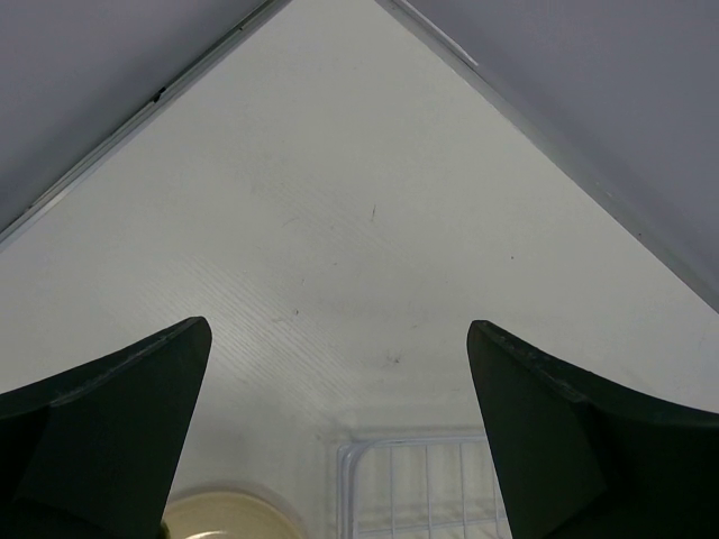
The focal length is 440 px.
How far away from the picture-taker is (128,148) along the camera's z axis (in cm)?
35.5

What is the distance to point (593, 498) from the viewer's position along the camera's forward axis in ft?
0.239

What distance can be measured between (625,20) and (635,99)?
75 millimetres

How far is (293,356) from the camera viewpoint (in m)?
0.353

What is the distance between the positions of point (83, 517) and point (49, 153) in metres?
0.344

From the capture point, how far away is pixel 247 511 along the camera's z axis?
312 mm

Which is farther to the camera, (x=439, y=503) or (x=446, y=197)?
(x=446, y=197)

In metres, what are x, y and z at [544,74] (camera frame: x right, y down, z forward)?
(0.193, -0.207, 0.444)

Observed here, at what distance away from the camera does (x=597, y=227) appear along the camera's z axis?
473mm

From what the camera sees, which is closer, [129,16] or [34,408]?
[34,408]

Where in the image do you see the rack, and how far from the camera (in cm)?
(416, 483), 35.8 cm

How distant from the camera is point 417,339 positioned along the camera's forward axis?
0.386m

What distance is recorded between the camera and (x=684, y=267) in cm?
50.3

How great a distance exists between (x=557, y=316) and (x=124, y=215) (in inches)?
15.84

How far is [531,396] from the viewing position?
0.097m

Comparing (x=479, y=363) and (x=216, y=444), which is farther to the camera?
(x=216, y=444)

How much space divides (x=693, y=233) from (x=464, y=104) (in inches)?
11.61

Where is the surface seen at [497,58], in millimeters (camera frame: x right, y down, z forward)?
(151, -232, 463)
